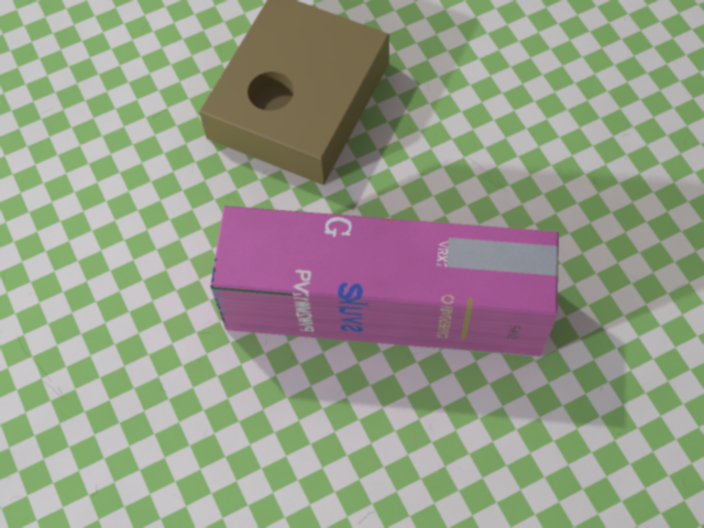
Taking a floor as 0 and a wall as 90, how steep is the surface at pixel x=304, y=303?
90 degrees
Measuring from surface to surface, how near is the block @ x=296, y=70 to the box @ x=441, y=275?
1.3 inches
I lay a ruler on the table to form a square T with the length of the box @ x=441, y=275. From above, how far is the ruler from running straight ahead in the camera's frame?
6 degrees
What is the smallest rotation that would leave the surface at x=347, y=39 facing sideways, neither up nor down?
90 degrees
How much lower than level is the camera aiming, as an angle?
65 degrees
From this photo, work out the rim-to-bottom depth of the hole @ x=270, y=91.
0.4 inches
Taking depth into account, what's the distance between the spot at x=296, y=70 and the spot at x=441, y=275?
4.5 inches
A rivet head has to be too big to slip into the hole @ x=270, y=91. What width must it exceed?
0.7 inches
